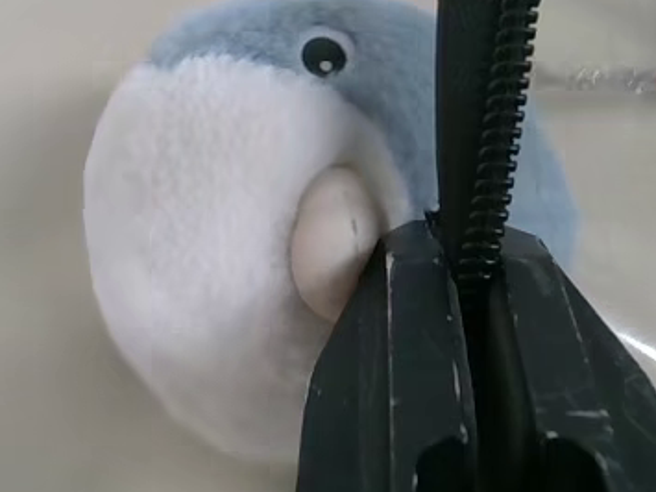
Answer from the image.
distance camera the point at 320,95
[inches] No need to be exact. Return JSON.
=> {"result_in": 4}
I want to know how far the grey round tag @ 241,265 is from the camera. [inches] No need to be exact. Return JSON.
=> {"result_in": 4}
Let me know the depth of the point at 392,217. [inches] No need to be exact. Return JSON.
=> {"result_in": 4}
Give the depth of the point at 453,228 relative to the camera. [inches] No need to be exact. Return JSON.
=> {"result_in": 3}
